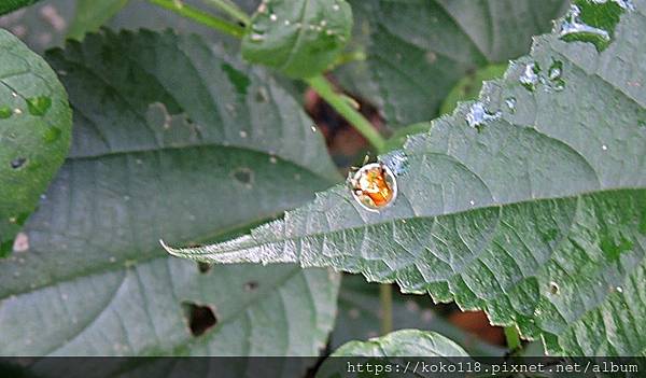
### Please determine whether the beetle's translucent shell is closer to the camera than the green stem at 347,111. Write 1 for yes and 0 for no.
1

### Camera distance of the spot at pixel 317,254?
roughly 150mm

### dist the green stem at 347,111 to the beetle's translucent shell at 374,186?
roughly 50mm

